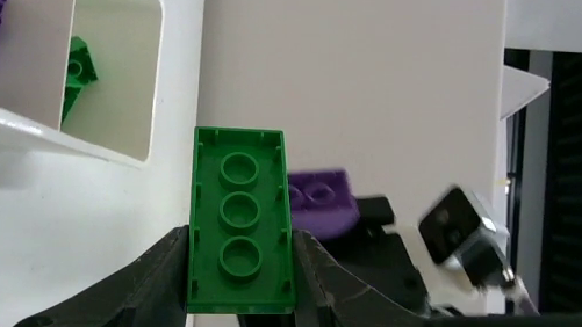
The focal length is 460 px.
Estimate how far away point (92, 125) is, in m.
0.362
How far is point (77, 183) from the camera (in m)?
0.429
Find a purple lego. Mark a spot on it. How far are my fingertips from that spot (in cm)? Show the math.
Where the fingertips would meet: at (248, 238), depth: about 14.9 cm
Purple lego: at (324, 208), depth: about 26.3 cm
Ahead = object depth - fingertip depth = 26.3 - 14.9 = 11.4 cm
Right of the fingertips: about 3.9 cm
Down from the fingertips: about -0.5 cm
Distance = sqrt(ahead^2 + right^2 + down^2) = sqrt(11.4^2 + 3.9^2 + (-0.5)^2) = 12.1 cm
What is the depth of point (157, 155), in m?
0.631
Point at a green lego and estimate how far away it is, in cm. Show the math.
Pixel: (242, 229)
Edges: (190, 220), (289, 221)
Apparent size = sqrt((289 - 190)^2 + (221 - 220)^2) = 99 px
Physical size: about 3.1 cm
Distance = focal length * physical size / apparent size = 460 * 3.1 / 99 = 14.4 cm
